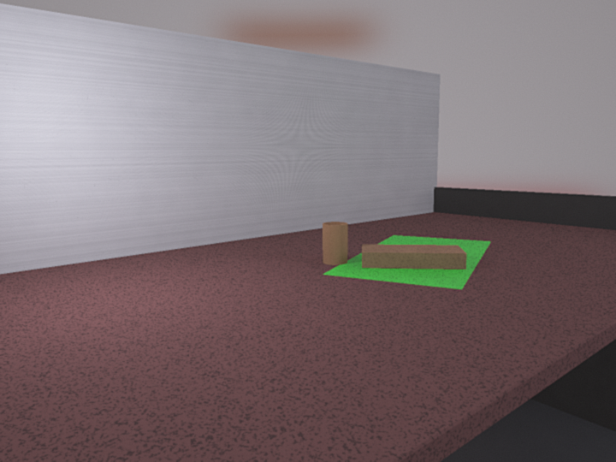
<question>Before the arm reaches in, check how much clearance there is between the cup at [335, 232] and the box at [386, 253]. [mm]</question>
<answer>33 mm.</answer>
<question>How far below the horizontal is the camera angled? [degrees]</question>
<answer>9 degrees.</answer>
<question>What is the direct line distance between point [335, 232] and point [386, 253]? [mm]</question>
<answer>120 mm.</answer>
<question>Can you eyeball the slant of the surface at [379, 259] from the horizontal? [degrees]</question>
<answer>90 degrees.</answer>
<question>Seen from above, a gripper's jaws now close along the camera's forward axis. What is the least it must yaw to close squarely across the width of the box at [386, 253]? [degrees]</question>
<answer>6 degrees.</answer>
